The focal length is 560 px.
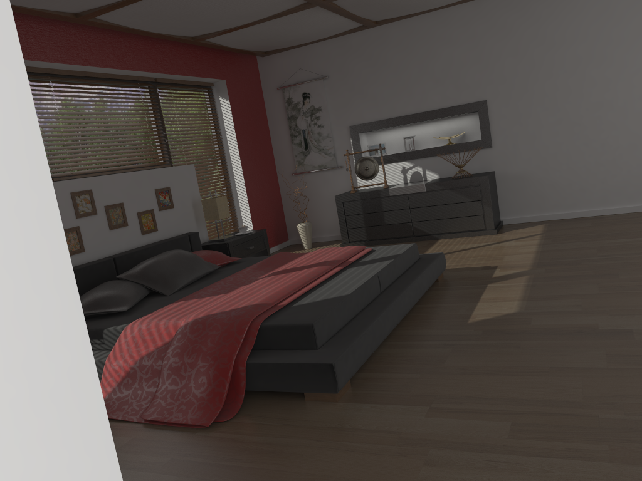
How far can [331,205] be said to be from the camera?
22.9 feet

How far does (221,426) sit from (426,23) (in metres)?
5.12

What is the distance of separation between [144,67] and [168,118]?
24.4 inches

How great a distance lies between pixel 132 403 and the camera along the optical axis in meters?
2.70

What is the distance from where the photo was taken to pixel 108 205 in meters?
4.50

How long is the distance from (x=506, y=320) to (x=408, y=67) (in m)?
3.96

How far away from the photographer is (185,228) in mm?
5330

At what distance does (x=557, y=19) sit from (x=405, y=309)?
3921 millimetres

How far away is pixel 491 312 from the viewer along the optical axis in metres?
3.26

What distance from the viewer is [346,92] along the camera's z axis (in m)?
6.61

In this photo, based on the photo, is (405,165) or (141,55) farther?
(405,165)

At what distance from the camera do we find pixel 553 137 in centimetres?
578

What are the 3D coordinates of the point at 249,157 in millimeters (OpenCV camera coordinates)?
(-858, -993, 6645)

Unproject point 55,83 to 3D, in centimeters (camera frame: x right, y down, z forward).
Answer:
(-213, -126, 446)

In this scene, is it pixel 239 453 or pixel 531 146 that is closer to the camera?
pixel 239 453

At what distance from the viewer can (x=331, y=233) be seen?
7.06m

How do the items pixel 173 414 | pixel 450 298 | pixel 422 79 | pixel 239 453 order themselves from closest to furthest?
pixel 239 453 → pixel 173 414 → pixel 450 298 → pixel 422 79

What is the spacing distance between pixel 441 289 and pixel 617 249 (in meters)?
1.46

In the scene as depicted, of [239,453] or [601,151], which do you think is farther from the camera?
[601,151]

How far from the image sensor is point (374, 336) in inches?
111

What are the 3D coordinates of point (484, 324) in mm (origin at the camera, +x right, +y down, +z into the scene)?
(911, 465, 3091)

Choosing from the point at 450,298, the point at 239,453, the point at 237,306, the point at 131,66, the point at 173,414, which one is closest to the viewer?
the point at 239,453

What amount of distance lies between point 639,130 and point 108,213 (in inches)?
197
